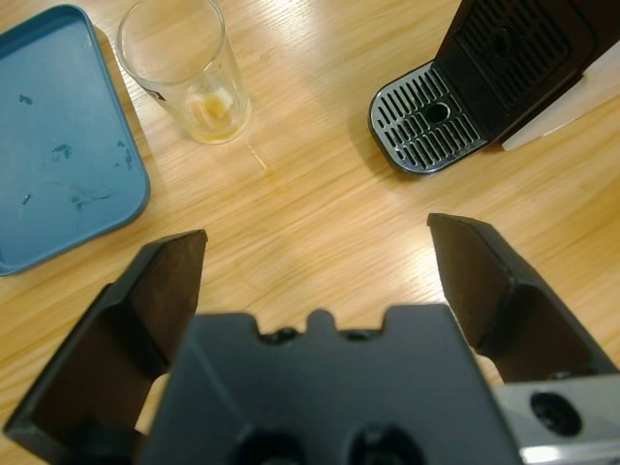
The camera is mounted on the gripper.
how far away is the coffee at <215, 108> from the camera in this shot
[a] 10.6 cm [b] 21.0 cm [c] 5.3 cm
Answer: b
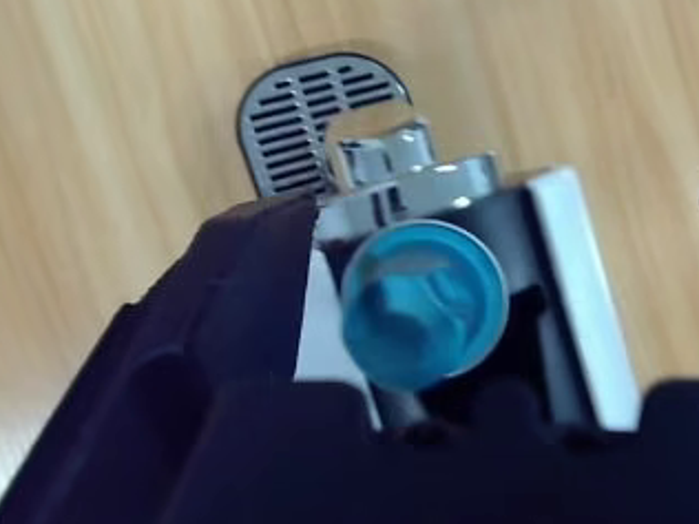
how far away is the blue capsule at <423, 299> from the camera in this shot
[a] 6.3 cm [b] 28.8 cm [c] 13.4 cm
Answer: c
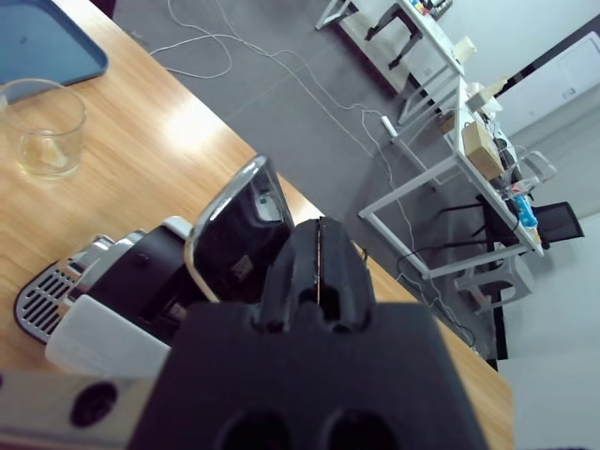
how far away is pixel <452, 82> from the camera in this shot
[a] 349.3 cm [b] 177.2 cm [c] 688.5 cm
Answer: a
